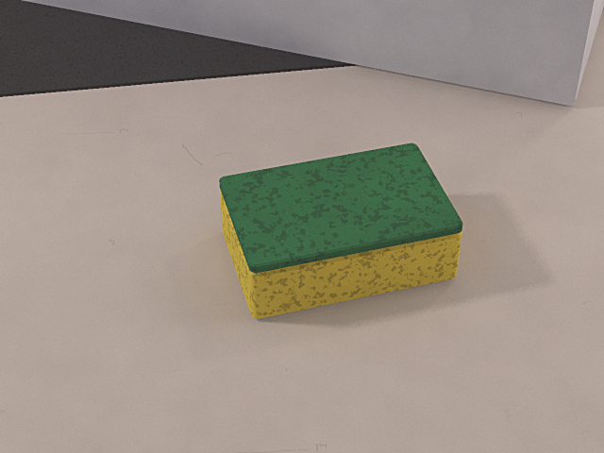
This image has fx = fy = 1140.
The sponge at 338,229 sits 58.1 cm from the camera.
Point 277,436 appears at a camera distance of 53.2 cm.
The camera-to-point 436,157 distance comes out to 69.0 cm.
